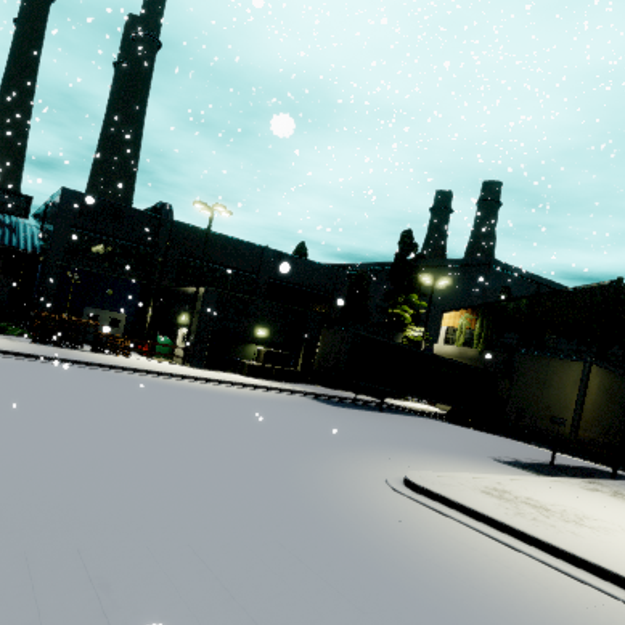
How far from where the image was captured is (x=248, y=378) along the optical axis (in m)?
31.2

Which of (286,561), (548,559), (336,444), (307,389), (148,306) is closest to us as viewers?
(286,561)

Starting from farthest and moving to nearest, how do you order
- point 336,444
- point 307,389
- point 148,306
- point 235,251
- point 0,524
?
1. point 235,251
2. point 148,306
3. point 307,389
4. point 336,444
5. point 0,524

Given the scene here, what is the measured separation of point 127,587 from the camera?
5.14m

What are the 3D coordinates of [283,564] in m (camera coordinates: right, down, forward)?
(-0.41, 3.29, 6.63)

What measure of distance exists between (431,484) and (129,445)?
6.90 metres

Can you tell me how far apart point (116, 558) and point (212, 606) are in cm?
134

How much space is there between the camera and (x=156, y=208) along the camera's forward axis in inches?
1471

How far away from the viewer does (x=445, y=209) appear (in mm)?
75223

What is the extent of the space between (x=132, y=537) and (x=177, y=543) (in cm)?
58

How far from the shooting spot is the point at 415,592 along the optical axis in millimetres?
6731

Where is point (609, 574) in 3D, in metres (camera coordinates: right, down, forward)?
(4.62, 4.16, 8.65)

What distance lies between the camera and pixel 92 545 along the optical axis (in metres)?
5.86

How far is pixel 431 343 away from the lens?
63.5 metres

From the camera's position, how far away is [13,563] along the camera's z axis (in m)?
5.07

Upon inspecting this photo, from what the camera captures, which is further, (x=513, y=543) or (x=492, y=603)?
(x=513, y=543)

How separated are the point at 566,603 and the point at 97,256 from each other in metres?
33.8

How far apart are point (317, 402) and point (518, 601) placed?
20789 millimetres

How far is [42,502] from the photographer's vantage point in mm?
6772

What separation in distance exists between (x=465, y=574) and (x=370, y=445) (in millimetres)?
9639

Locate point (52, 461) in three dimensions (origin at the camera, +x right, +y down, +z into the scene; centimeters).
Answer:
(-461, 265, 856)

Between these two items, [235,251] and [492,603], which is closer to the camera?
[492,603]

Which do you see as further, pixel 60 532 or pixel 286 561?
pixel 286 561
